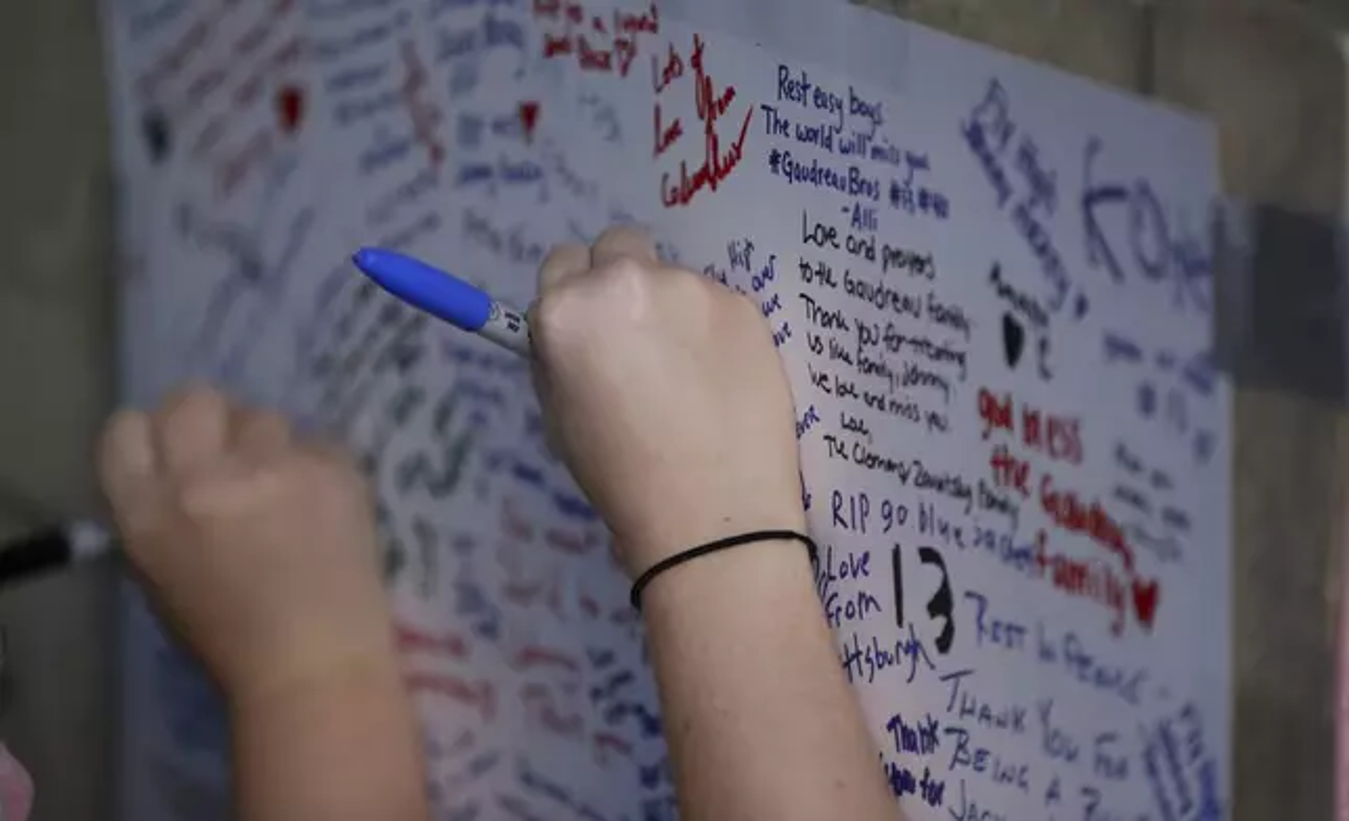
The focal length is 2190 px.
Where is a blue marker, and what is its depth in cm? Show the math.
Location: (445, 298)
Edge pixels: (357, 252), (528, 340)
Apparent span = √((528 − 357)² + (340 − 252)²) = 192 px
Physical span ≈ 6.2 cm
Distance = focal length × physical span ÷ apparent span = 2190 × 6.2 ÷ 192 = 70.7 cm
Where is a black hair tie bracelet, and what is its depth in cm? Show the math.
Location: (713, 549)
Edge pixels: (633, 583), (809, 537)
Apparent span = √((809 − 633)² + (583 − 537)²) = 182 px
Physical span ≈ 5.8 cm
Distance = focal length × physical span ÷ apparent span = 2190 × 5.8 ÷ 182 = 69.8 cm
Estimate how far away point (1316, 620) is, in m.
0.994
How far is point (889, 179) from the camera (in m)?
0.793
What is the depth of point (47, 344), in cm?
87.5
